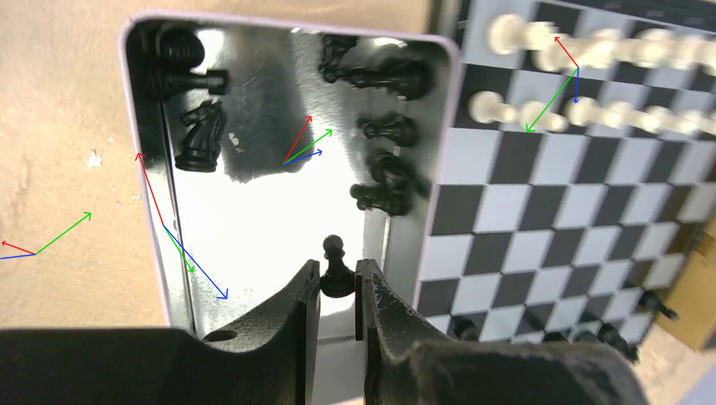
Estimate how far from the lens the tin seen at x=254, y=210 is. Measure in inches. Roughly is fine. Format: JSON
{"answer_in": 7}

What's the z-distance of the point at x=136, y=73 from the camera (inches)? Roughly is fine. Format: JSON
{"answer_in": 5}

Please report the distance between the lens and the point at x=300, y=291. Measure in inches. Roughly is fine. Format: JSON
{"answer_in": 4}

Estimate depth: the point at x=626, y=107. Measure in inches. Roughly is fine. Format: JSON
{"answer_in": 8}

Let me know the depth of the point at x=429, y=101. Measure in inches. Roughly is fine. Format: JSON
{"answer_in": 6}

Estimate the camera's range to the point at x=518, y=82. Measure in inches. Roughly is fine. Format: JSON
{"answer_in": 7}

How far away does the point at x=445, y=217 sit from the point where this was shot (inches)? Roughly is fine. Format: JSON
{"answer_in": 8}

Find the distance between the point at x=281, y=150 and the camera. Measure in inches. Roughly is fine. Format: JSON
{"answer_in": 7}

